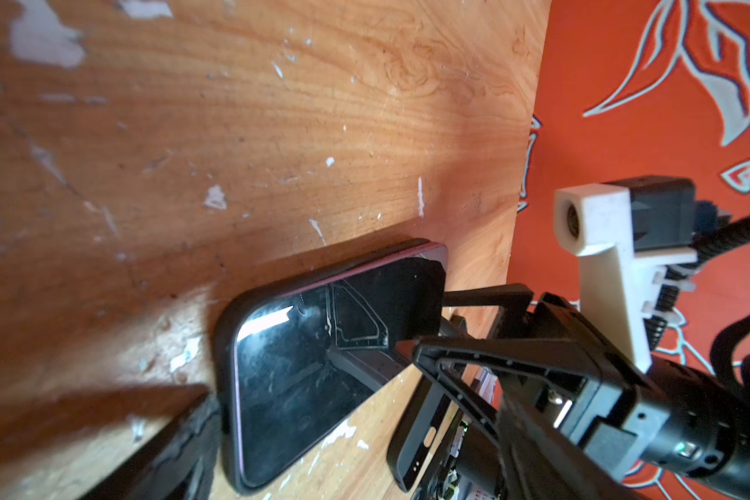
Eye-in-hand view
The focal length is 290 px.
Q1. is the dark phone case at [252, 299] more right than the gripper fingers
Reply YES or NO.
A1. NO

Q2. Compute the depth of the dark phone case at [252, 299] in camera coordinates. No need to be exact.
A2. Approx. 10 cm

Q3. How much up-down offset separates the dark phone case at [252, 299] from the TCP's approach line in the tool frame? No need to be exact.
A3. 3 cm up

